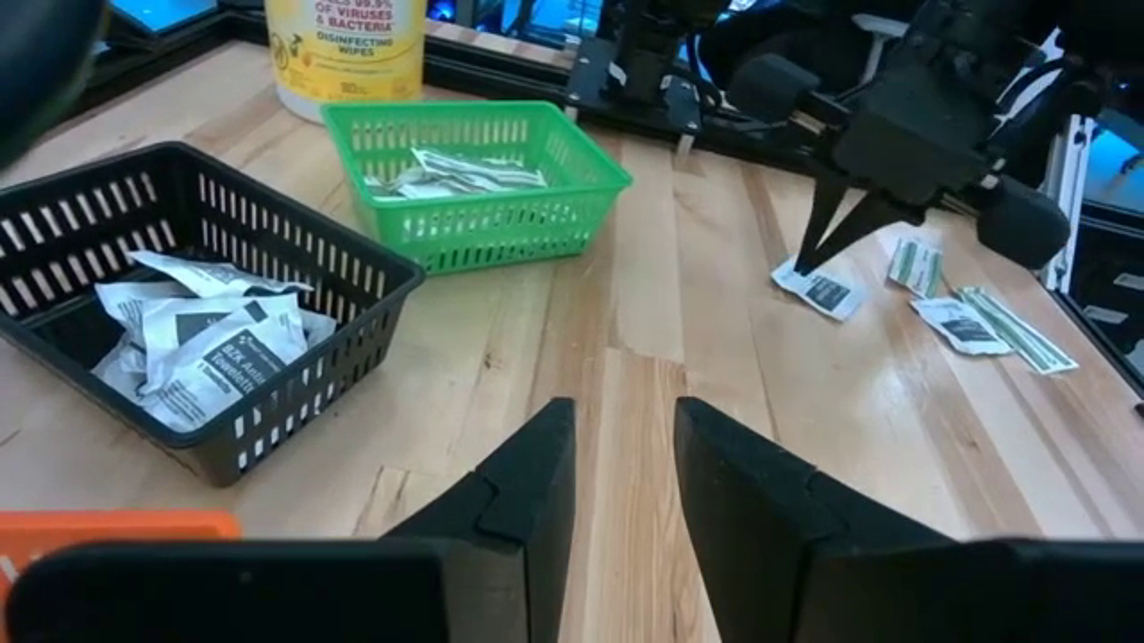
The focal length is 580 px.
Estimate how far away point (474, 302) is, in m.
0.322
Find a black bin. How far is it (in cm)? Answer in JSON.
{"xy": [156, 199], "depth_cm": 28.0}
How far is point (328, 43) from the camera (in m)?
0.395
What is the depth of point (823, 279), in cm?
41.6
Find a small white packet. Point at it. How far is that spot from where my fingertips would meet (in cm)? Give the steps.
Where the fingertips would meet: at (629, 428), depth ≈ 11.0 cm
Small white packet: at (916, 265), depth ≈ 46.0 cm
Forward = object depth - fingertip depth = 46.0 - 11.0 = 35.0 cm
Right of the fingertips ≈ 26.2 cm
Down from the fingertips ≈ -6.9 cm
Straight-line distance = √(forward² + right² + down²) = √(35.0² + 26.2² + (-6.9)²) = 44.3 cm
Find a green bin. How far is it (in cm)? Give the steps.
Pixel: (474, 231)
Edge pixels: (351, 188), (622, 188)
Size in the image = 622 - 351 = 271 px
Physical size ≈ 14.9 cm
Depth = focal length · physical size / size in the image = 580 · 14.9 / 271 = 31.9 cm
